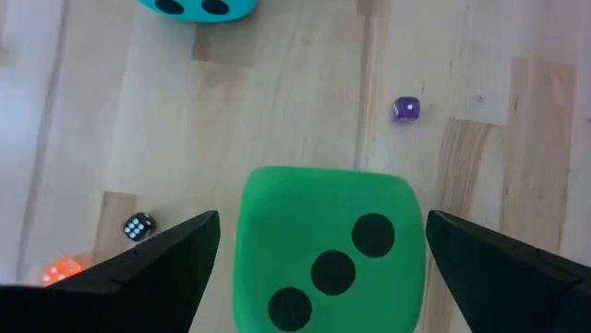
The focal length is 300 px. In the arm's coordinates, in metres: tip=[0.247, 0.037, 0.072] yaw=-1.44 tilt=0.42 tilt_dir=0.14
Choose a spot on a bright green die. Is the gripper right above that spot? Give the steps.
Bright green die: pixel (329, 250)
Going straight down, the gripper lands at: (324, 220)
Offset right in the image ≈ 0.002 m
Offset up in the image ≈ -0.011 m
Image right, in the arm's axes = (cos(yaw), sin(yaw)) = (cos(-1.44), sin(-1.44)) = (0.130, -0.991)
Image up, in the arm's axes = (-sin(yaw), cos(yaw)) = (0.991, 0.130)
Move = offset right × image right + offset up × image up = 0.002 × (0.130, -0.991) + (-0.011) × (0.991, 0.130) = (-0.011, -0.003) m
Goal = tip + move = (0.247, 0.037) + (-0.011, -0.003) = (0.236, 0.034) m
Length of the move = √((-0.011)² + (-0.003)²) = 0.011 m
Lined up (within 0.02 m)? 0.011 < 0.02, so yes
